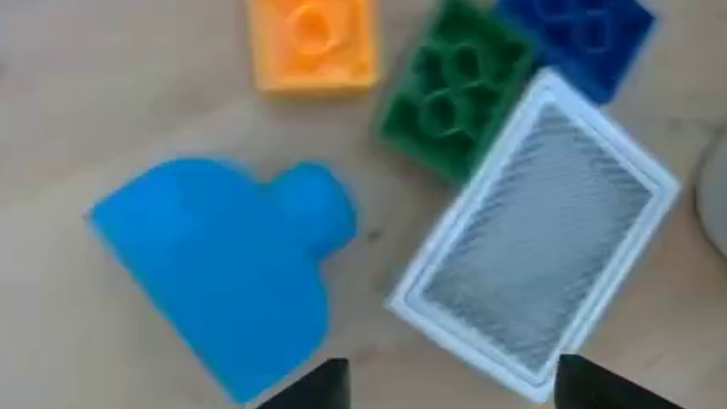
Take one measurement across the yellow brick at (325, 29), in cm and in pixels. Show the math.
Real size ≈ 3.4 cm
Edges: (248, 29), (377, 29)
Size in the image = 377 - 248 = 129 px
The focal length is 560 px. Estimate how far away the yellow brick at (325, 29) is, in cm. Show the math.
Distance from the camera = focal length * real size / size in the image = 560 * 3.4 / 129 = 14.8 cm
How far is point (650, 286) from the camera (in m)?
0.212
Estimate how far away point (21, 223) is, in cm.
15.6
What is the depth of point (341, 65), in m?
0.152
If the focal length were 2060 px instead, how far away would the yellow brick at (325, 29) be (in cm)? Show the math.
Distance from the camera = focal length * real size / size in the image = 2060 * 3.4 / 129 = 54.3 cm
